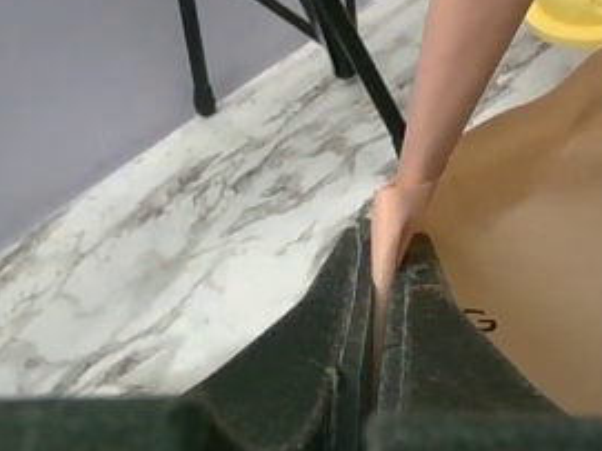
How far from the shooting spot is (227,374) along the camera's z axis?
0.299 ft

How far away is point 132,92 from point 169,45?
49 mm

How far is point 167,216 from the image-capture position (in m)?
0.675

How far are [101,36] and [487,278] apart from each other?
0.608 m

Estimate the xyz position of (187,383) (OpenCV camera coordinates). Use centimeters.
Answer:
(-6.5, 9.2, 54.2)

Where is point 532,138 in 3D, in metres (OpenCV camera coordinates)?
(0.039, -0.015, 0.143)

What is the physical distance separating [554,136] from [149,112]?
63.7cm

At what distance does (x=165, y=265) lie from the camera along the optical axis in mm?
634

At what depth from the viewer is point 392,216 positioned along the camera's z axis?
0.128 metres

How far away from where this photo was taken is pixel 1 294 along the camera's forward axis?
699mm

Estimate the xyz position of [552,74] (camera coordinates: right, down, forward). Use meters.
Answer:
(0.176, -0.106, 0.588)

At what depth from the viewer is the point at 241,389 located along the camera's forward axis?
0.279ft

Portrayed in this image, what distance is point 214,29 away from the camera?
732 millimetres

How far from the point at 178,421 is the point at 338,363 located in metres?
0.052

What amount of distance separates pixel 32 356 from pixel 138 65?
0.806 ft

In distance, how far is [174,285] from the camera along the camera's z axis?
0.613 metres

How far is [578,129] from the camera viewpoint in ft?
0.473
